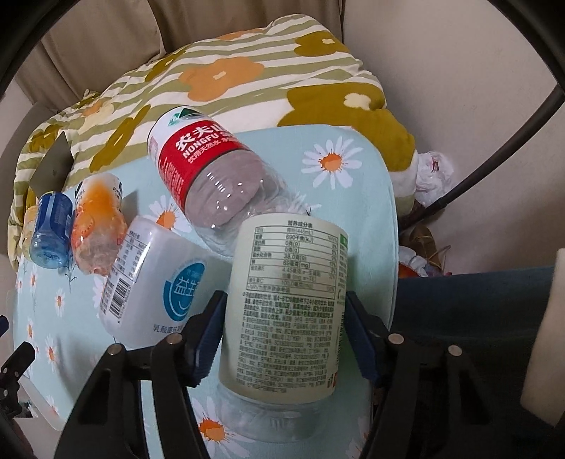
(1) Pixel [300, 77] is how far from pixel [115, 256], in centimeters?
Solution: 59 centimeters
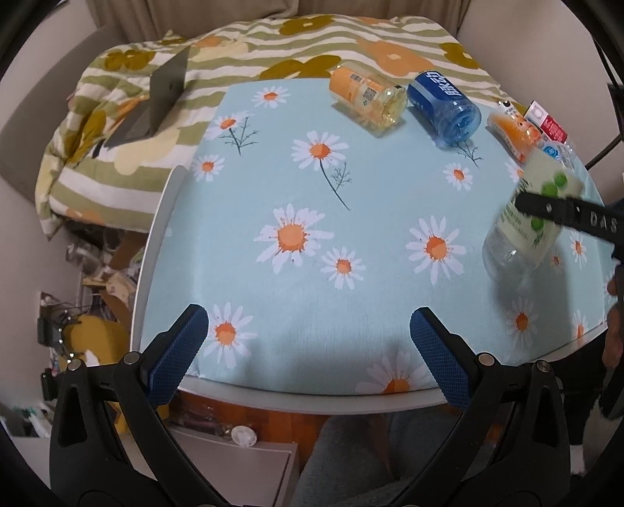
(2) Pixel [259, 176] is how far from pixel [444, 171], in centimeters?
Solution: 20 centimeters
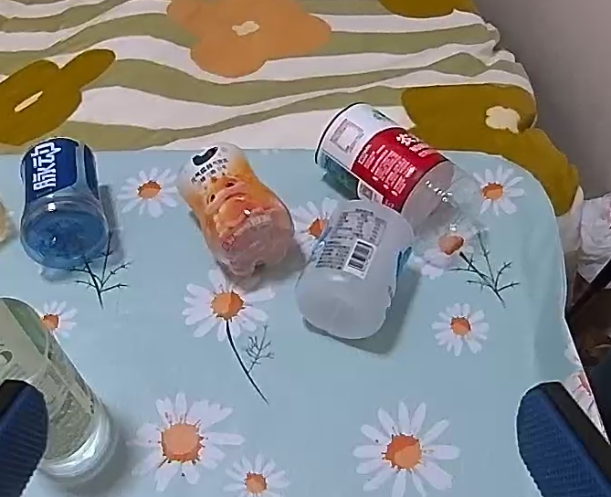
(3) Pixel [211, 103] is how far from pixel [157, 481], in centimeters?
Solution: 61 centimeters
